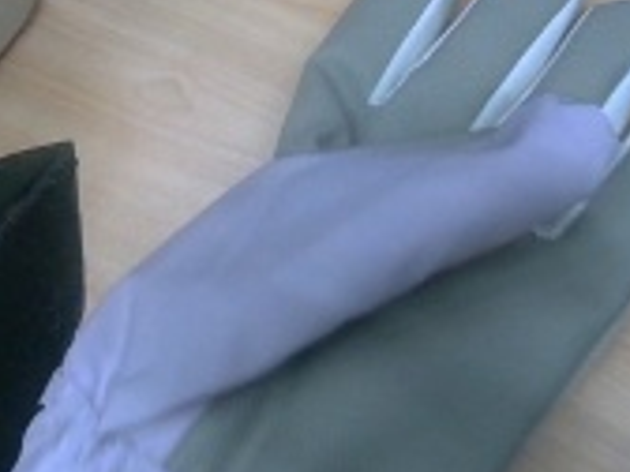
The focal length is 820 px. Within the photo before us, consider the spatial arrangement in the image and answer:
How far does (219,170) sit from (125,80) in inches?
1.84

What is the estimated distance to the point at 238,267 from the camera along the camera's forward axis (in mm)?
187

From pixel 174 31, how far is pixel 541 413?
0.540ft

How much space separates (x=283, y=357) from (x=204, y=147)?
89 mm

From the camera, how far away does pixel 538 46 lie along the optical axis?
0.230m

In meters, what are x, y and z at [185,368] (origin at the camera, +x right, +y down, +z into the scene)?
(-0.028, 0.029, 0.182)

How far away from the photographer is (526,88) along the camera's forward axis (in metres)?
0.228

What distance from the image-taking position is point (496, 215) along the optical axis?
0.596 feet

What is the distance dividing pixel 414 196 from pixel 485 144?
0.071 feet

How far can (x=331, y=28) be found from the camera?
245 millimetres

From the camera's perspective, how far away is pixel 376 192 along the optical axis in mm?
185

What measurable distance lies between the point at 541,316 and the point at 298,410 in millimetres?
62

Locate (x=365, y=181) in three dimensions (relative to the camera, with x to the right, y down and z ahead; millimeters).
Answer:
(12, -13, 189)

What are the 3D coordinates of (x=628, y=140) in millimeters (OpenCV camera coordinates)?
(85, -26, 221)

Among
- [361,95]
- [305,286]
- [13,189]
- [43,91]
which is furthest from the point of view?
[43,91]

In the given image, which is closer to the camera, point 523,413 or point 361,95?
point 523,413

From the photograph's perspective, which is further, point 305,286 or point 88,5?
point 88,5

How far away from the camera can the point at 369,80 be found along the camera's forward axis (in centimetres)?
22.8

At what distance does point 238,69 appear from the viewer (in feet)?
0.852

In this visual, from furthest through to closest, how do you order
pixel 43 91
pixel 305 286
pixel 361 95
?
pixel 43 91, pixel 361 95, pixel 305 286

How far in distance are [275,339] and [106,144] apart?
103mm

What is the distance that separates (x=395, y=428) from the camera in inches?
7.25

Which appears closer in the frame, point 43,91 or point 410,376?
point 410,376
